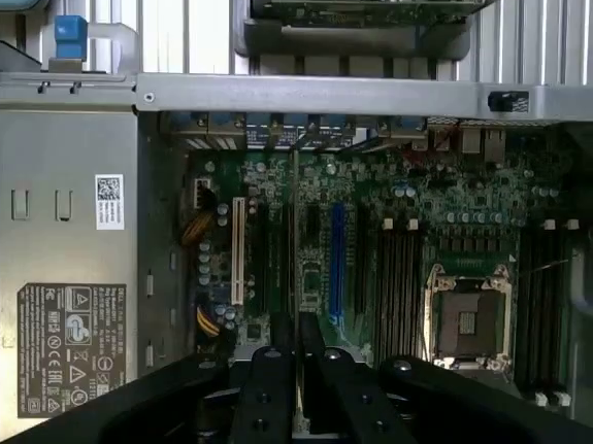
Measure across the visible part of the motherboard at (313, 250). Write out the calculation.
Actual span ≈ 28.0 cm
Edge pixels: (194, 250), (522, 250)
Span in the image = 522 − 194 = 328 px
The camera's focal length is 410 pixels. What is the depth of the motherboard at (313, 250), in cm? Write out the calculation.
Distance = focal length × actual span ÷ span in the image = 410 × 28.0 ÷ 328 = 35.0 cm
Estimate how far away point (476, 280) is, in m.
0.344
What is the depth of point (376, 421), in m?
0.075
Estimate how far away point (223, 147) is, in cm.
31.5
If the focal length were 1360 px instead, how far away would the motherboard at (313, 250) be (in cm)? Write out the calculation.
Distance = focal length × actual span ÷ span in the image = 1360 × 28.0 ÷ 328 = 116.1 cm
